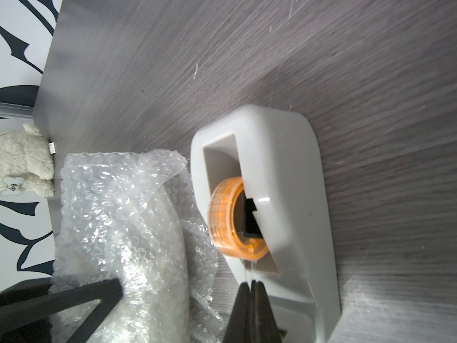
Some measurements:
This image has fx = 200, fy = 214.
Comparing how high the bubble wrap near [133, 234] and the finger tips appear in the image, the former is higher.
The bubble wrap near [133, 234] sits 0.106 m from the gripper's fingertips.
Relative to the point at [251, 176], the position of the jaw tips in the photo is lower.
